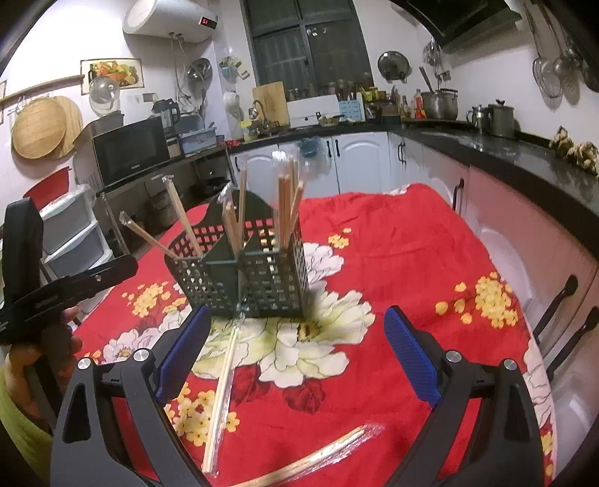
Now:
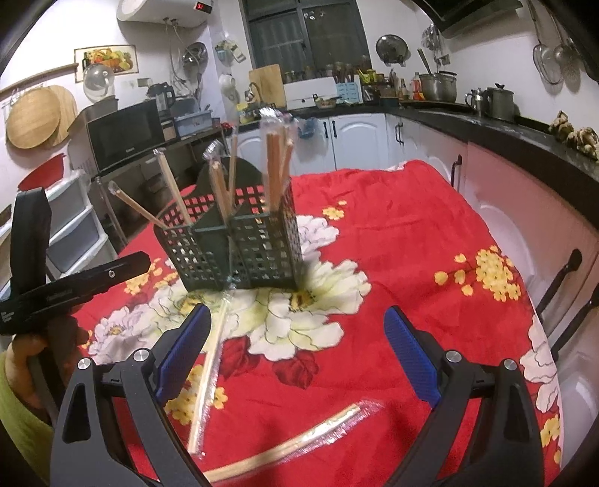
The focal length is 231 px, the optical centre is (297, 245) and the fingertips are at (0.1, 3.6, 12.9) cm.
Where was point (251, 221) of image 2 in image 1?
[262, 257]
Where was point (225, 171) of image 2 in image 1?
[235, 207]
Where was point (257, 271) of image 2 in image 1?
[266, 302]
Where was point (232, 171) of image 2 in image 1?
[242, 205]
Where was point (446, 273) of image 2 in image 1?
[447, 303]
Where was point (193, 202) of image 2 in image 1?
[202, 231]
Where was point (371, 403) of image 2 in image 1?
[374, 426]
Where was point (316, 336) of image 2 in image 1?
[323, 364]
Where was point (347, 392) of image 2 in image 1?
[352, 416]
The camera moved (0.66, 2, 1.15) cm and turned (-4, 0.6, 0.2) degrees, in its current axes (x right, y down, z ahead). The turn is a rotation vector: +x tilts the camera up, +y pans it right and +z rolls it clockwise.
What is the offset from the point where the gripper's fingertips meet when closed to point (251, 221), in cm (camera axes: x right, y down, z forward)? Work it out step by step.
Same point in image 1: (262, 257)
Lens distortion: small
Without the rotation = (262, 257) rotated by (4, -0.6, -0.2) degrees = (260, 241)
Shift in y = 241 − 221 = 20 px
Pixels from centre = 241 − 245 = -4 px
Depth = (focal length × move down − pixels from centre × move ahead) / shift = (231 × 2 − (-4) × 1.15) / 20 = (462 − (-4.6)) / 20 = 466.6 / 20 = 23.3 cm
Right of the camera = (x − centre x) × depth / focal length = (251 − 297) × 23.3 / 231 = -4.6 cm
Down from the camera = (y − centre y) × depth / focal length = (221 − 245) × 23.3 / 231 = -2.4 cm
From the fingertips = (right, down, depth) − fingertips = (-4.6, -2.4, 23.3) − (0.1, 3.6, 12.9) = (-4.7, -6.0, 10.4) cm
Between the fingers? no
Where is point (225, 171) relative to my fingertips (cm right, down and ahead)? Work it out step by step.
Same point in image 1: (235, 207)
Lens distortion: too large to triangulate
Estimated depth ≈ 27.8 cm
Right of the camera ≈ -9.4 cm
Down from the camera ≈ -9.6 cm
From the fingertips = (right, down, depth) − fingertips = (-9.4, -9.6, 27.8) − (0.1, 3.6, 12.9) = (-9.5, -13.2, 14.9) cm
Between the fingers? no
